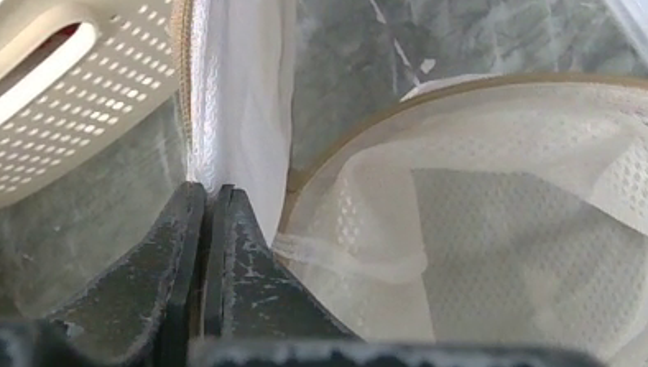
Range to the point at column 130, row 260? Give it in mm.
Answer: About 97mm.
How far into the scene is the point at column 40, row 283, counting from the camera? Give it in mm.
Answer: About 421mm.
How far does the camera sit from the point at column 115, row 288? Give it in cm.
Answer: About 8.8cm.
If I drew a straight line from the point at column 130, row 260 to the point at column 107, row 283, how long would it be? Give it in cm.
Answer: About 0.8cm.
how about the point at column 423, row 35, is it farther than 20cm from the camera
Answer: Yes.
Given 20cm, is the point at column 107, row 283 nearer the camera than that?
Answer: Yes.
